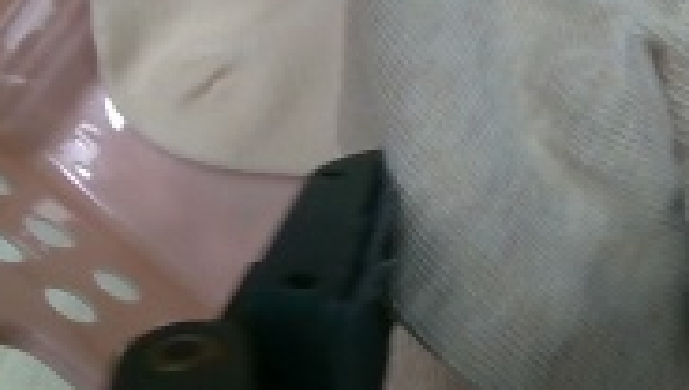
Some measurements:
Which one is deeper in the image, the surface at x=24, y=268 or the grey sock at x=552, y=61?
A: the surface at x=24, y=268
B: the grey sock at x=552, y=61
A
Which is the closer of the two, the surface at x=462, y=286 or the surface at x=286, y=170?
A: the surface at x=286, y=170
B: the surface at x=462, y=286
B
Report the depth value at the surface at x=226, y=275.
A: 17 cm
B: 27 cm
A
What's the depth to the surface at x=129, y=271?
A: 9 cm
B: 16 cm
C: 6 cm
B
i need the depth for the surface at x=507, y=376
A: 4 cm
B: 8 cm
B
